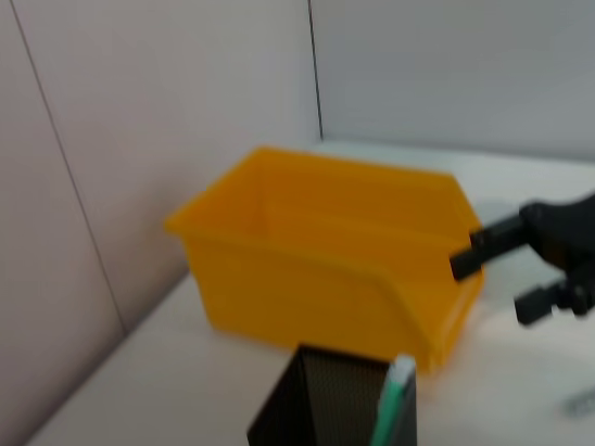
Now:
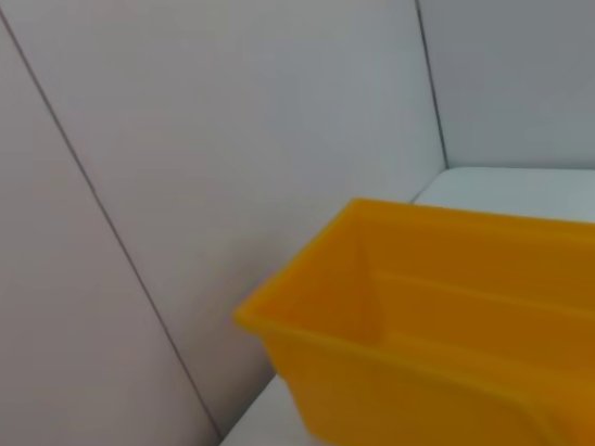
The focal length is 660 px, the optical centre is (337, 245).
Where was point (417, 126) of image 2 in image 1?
[300, 100]
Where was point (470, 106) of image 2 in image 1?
[344, 89]
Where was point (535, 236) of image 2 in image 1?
[394, 179]
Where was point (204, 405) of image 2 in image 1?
[116, 306]
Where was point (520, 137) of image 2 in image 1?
[382, 119]
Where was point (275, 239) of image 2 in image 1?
[183, 175]
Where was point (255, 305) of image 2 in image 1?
[180, 213]
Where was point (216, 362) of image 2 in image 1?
[129, 271]
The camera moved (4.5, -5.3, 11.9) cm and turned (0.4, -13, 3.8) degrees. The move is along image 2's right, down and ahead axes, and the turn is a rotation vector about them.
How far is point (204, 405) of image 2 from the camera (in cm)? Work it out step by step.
Same point in image 1: (116, 306)
Lens distortion: small
Without the rotation = (116, 306) rotated by (-0.4, 13, -3.8) degrees = (277, 317)
Parallax in y = 317 - 405 = -88 px
Pixels from centre = 317 - 245 = 72 px
Depth = (focal length * move down - pixels from centre * move ahead) / parallax = (660 * (-5.3) - 72 * 11.9) / (-88) = (-3498 - 856.8) / (-88) = -4354.8 / (-88) = 49.5 cm
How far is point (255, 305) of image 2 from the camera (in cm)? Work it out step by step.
Same point in image 1: (180, 213)
Lens distortion: small
Without the rotation = (180, 213) rotated by (-0.4, 13, -3.8) degrees = (331, 224)
Parallax in y = 224 - 305 = -81 px
Pixels from centre = 224 - 245 = -21 px
Depth = (focal length * move down - pixels from centre * move ahead) / parallax = (660 * (-5.3) - (-21) * 11.9) / (-81) = (-3498 - (-249.9)) / (-81) = -3248.1 / (-81) = 40.1 cm
